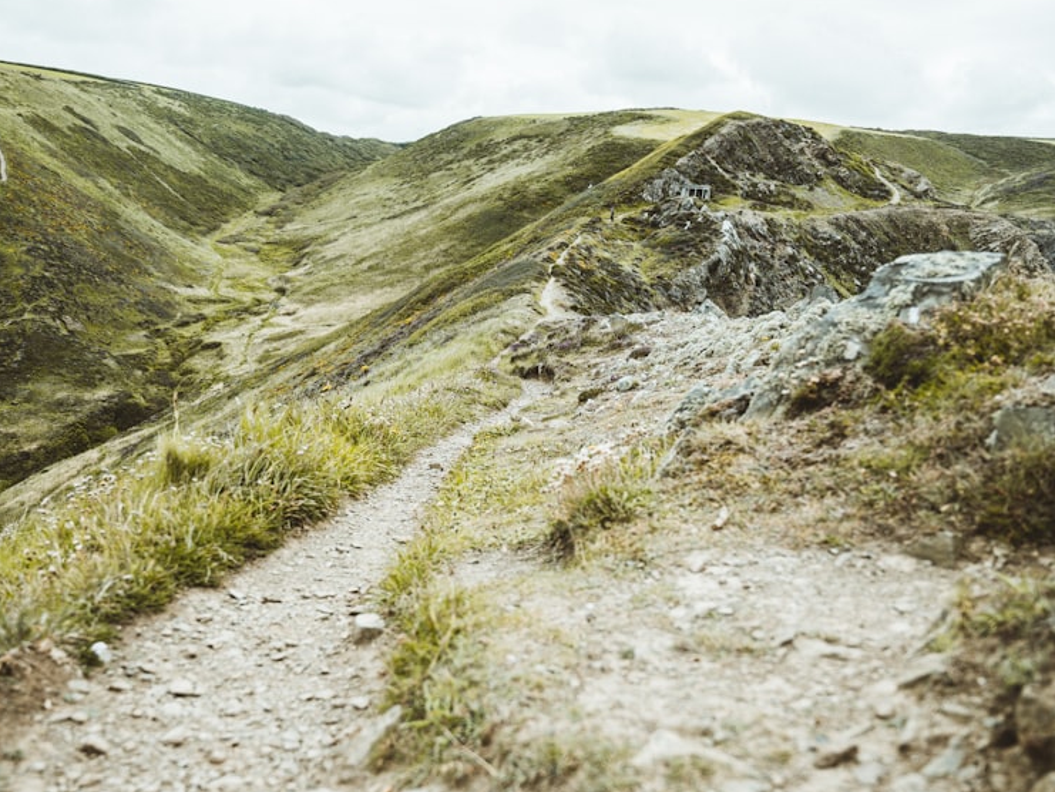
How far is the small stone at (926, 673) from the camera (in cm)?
445.3
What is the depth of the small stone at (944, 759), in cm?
373.8
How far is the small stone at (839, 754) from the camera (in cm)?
402.0
